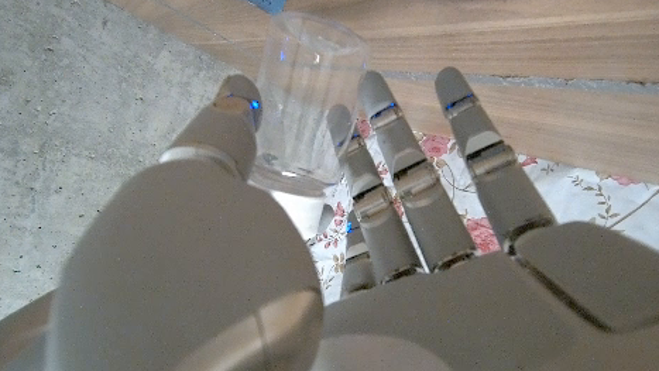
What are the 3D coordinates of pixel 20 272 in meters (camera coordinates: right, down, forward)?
(-0.602, 0.159, 0.625)

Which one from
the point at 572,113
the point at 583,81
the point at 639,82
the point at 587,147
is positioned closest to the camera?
the point at 639,82

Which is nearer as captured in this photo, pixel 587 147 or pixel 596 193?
pixel 587 147

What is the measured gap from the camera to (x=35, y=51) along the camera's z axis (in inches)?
22.33

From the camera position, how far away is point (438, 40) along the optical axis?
243 millimetres

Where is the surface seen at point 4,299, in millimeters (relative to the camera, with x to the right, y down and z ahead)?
(-630, 206, 621)

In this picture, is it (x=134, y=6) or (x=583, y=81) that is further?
(x=134, y=6)

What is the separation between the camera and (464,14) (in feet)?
0.656

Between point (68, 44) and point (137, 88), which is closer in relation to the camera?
point (68, 44)

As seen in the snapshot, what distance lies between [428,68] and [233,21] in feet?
0.827

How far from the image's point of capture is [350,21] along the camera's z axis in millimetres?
275

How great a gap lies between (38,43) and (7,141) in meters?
0.167

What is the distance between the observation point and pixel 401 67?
0.328 metres

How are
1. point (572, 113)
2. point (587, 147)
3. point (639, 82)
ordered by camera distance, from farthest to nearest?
point (587, 147) → point (572, 113) → point (639, 82)

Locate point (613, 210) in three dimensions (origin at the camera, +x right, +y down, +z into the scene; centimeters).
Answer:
(36.8, 3.1, 39.4)

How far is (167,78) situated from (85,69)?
13.6cm

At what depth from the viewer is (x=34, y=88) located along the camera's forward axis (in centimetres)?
57.7

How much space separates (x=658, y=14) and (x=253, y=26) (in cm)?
36.4

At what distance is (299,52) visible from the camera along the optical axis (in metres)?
0.128

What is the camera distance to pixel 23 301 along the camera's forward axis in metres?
0.638

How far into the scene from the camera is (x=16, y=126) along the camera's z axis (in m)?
0.574

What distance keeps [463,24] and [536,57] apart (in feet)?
0.177

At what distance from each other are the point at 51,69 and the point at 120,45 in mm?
118
